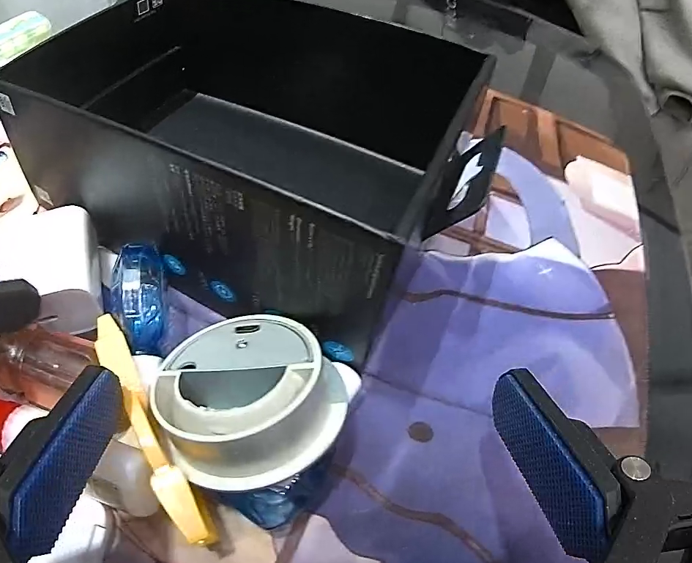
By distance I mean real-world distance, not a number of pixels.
Q: How far is the spot at (15, 374) located from the spot at (624, 324)?
A: Around 9.7 in
Q: How far is the spot at (454, 188) located from the spot at (112, 115)?
A: Around 6.8 in
Q: How far is the spot at (64, 355) located from the spot at (532, 233)?
A: Around 8.1 in
Q: From the camera, how far is the spot at (454, 188)?
A: Around 5.8 in
Q: which one closer to camera, the spot at (112, 115) or the spot at (64, 355)?
A: The spot at (64, 355)
